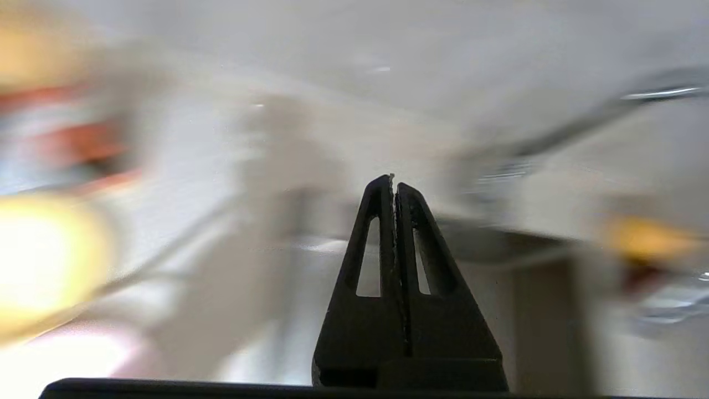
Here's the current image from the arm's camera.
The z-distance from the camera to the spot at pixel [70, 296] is three hundred twenty-five millimetres.
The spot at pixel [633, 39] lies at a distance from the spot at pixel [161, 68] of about four hundred seventy-eight millimetres.
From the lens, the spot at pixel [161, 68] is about three hundred ninety-nine millimetres away.
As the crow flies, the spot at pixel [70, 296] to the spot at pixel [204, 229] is one hundred twenty-eight millimetres.
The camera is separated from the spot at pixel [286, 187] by four hundred twenty-five millimetres.
